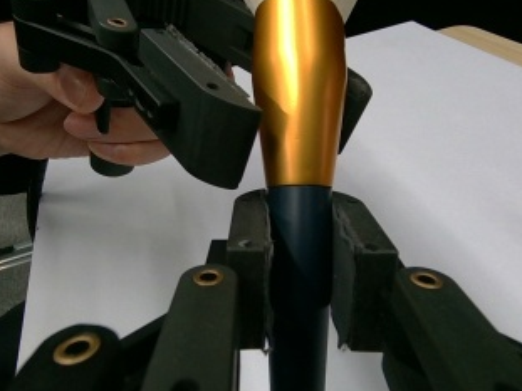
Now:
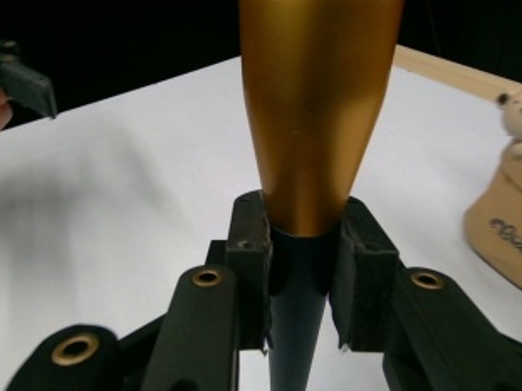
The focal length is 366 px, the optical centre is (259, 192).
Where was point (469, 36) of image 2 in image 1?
out of view
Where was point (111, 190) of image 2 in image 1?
hidden
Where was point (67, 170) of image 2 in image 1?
hidden
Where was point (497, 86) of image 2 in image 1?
out of view
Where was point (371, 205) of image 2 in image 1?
[507, 219]
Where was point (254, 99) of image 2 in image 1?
on the gripper
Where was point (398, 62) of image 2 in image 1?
[516, 61]
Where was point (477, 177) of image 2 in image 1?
out of view
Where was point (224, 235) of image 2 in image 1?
hidden
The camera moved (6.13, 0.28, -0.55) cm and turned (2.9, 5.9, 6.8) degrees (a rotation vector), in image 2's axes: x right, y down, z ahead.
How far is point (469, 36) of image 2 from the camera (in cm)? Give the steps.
Same point in image 1: out of view, so can't triangulate
Depth by eye ≈ 122.8 cm
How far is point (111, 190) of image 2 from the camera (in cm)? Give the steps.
Same point in image 1: hidden, so can't triangulate
Depth by eye ≈ 31.9 cm
